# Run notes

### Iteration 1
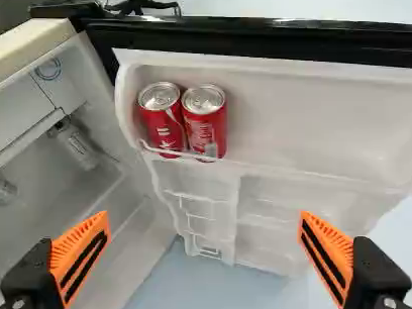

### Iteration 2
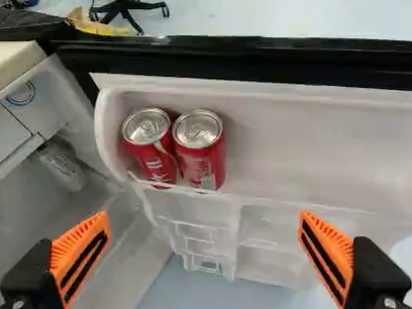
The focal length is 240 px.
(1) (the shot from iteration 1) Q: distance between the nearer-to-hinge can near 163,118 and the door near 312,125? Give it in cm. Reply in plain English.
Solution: Around 19 cm, point to point.
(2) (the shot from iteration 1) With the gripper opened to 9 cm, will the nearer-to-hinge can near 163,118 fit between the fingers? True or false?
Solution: true
